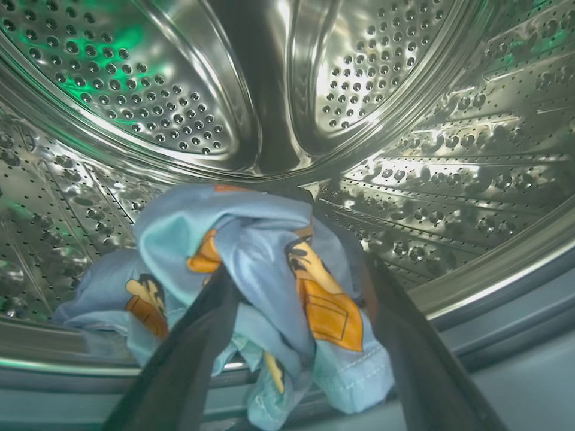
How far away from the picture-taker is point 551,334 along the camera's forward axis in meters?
0.116

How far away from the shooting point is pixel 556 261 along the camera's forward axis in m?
0.125

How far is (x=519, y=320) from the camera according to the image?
0.127 metres

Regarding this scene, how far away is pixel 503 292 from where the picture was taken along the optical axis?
0.137m

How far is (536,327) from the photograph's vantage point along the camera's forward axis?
121 millimetres

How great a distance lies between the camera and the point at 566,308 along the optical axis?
116 millimetres

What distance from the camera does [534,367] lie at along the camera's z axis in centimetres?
11.6

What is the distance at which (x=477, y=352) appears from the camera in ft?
0.435
